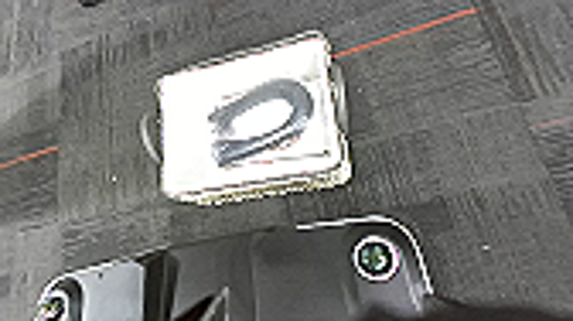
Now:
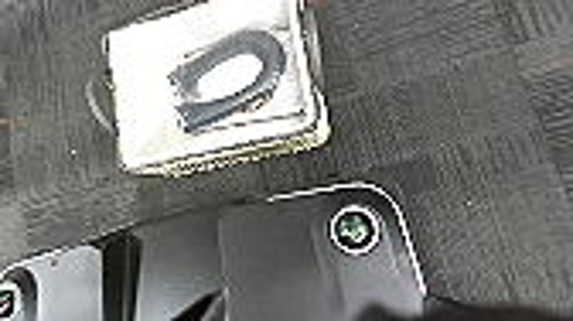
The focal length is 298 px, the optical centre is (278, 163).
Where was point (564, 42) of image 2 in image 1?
[569, 102]
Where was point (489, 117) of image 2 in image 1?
[501, 166]
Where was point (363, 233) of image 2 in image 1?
[383, 261]
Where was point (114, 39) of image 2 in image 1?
[167, 83]
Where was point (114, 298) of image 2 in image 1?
[151, 312]
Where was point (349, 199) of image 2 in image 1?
[371, 231]
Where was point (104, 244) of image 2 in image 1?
[147, 261]
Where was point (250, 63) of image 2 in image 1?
[282, 107]
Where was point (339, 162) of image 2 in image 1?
[359, 200]
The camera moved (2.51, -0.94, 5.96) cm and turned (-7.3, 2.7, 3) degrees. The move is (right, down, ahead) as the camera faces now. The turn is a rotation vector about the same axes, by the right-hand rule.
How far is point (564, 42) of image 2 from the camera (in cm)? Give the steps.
Same point in image 1: (569, 102)
Lens distortion: small
With the camera's turn undone = (569, 102) rotated by (7.3, -2.7, -3) degrees = (548, 50)
Parallax in x = 548 - 564 = -16 px
Pixels from centre = 548 - 278 = 270 px
Depth = (focal length * move right - pixels from centre * move ahead) / parallax = (298 * 2.51 - 270 * 5.96) / (-16) = (747.98 - 1609.2) / (-16) = -861.22 / (-16) = 53.8 cm
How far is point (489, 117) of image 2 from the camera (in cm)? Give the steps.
Same point in image 1: (501, 166)
Lens distortion: small
With the camera's turn undone = (501, 166) rotated by (7.3, -2.7, -3) degrees = (481, 117)
Parallax in x = 481 - 489 = -8 px, too small to triangulate
Depth by eye ~ 56.4 cm
